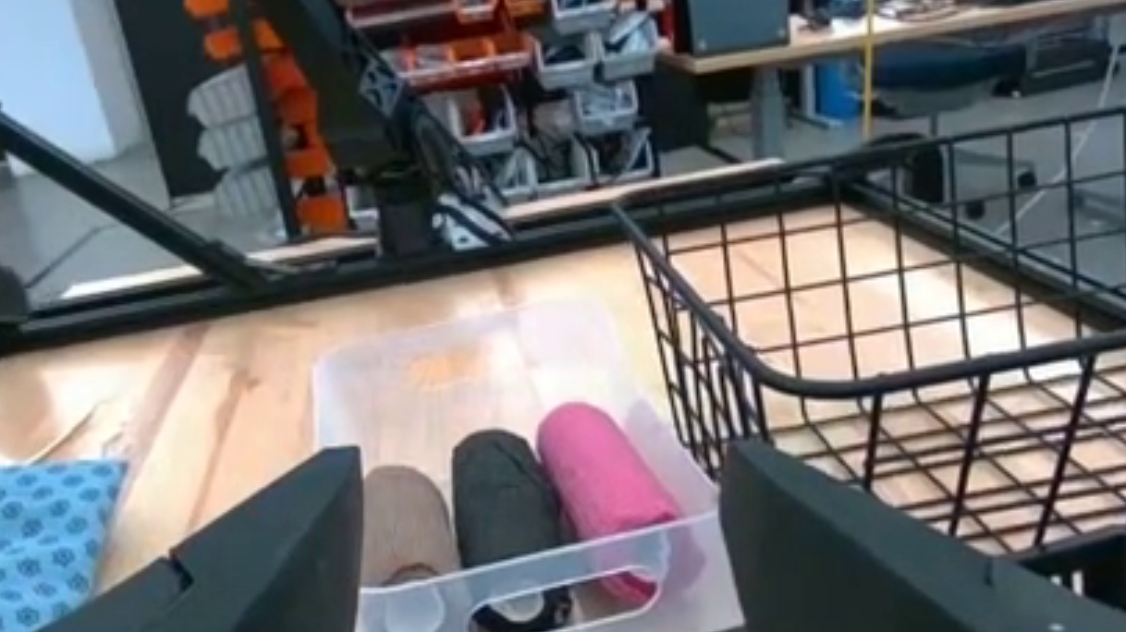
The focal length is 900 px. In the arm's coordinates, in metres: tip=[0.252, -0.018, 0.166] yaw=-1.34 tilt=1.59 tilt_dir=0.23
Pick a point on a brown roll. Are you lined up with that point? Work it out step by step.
Brown roll: pixel (392, 528)
Going straight down, the gripper lands: below the picture
Offset right in the picture ≈ -0.055 m
Offset up in the picture ≈ 0.197 m
Picture right, in the arm's axes = (cos(yaw), sin(yaw)) = (cos(-1.34), sin(-1.34)) = (0.229, -0.973)
Picture up, in the arm's axes = (-sin(yaw), cos(yaw)) = (0.973, 0.229)
Move = offset right × picture right + offset up × picture up = -0.055 × (0.229, -0.973) + 0.197 × (0.973, 0.229) = (0.179, 0.099) m
Target = tip + move = (0.252, -0.018) + (0.179, 0.099) = (0.431, 0.081) m
Distance to move = √(0.179² + 0.099²) = 0.205 m
Lined up (within 0.02 m)? 0.205 ≥ 0.02, so no
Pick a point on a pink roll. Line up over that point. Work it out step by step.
Pink roll: pixel (603, 503)
Going straight down, the gripper lands: below the picture
Offset right in the picture ≈ 0.025 m
Offset up in the picture ≈ 0.203 m
Picture right, in the arm's axes = (cos(yaw), sin(yaw)) = (cos(-1.34), sin(-1.34)) = (0.229, -0.973)
Picture up, in the arm's axes = (-sin(yaw), cos(yaw)) = (0.973, 0.229)
Move = offset right × picture right + offset up × picture up = 0.025 × (0.229, -0.973) + 0.203 × (0.973, 0.229) = (0.203, 0.022) m
Target = tip + move = (0.252, -0.018) + (0.203, 0.022) = (0.455, 0.004) m
Distance to move = √(0.203² + 0.022²) = 0.204 m
Lined up before moving (within 0.02 m)? 0.204 ≥ 0.02, so no
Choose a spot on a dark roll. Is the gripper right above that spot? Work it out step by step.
Dark roll: pixel (500, 514)
Going straight down, the gripper lands: below the picture
Offset right in the picture ≈ -0.014 m
Offset up in the picture ≈ 0.210 m
Picture right, in the arm's axes = (cos(yaw), sin(yaw)) = (cos(-1.34), sin(-1.34)) = (0.229, -0.973)
Picture up, in the arm's axes = (-sin(yaw), cos(yaw)) = (0.973, 0.229)
Move = offset right × picture right + offset up × picture up = -0.014 × (0.229, -0.973) + 0.210 × (0.973, 0.229) = (0.201, 0.062) m
Target = tip + move = (0.252, -0.018) + (0.201, 0.062) = (0.453, 0.044) m
Distance to move = √(0.201² + 0.062²) = 0.210 m
Lined up (within 0.02 m)? 0.210 ≥ 0.02, so no
